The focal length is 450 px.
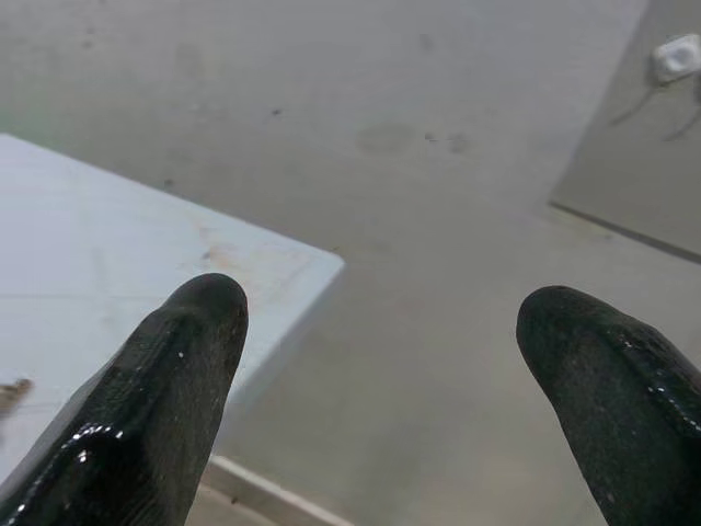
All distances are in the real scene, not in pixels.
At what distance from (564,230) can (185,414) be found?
643mm

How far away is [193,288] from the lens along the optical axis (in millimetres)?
91

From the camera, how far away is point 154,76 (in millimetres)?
822

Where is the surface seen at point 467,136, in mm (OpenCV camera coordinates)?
(152, -175, 623)

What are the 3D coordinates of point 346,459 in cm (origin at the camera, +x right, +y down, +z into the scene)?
(-2.2, 39.0, 88.2)

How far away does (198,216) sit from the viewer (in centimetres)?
53.8

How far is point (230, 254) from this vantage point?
18.45 inches

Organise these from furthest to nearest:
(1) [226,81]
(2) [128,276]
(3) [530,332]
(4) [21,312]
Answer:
(1) [226,81]
(2) [128,276]
(4) [21,312]
(3) [530,332]

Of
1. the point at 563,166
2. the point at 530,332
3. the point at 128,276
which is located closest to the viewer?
the point at 530,332

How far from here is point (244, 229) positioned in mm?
537

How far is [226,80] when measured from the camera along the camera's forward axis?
78.9 centimetres

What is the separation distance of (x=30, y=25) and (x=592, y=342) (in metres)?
1.119

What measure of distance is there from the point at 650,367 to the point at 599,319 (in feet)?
0.049

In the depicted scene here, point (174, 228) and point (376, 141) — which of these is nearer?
point (174, 228)

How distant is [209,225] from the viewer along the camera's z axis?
1.717 ft

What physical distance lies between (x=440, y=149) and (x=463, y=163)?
0.126 ft

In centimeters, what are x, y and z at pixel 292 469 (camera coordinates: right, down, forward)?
(-13.6, 43.3, 93.3)

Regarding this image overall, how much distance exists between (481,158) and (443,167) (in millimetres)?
54

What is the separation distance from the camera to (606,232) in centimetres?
60.8

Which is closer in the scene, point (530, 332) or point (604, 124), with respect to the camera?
point (530, 332)

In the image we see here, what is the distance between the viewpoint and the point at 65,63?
85.1 cm

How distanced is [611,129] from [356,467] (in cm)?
73.0

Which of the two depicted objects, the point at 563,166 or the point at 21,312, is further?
the point at 563,166
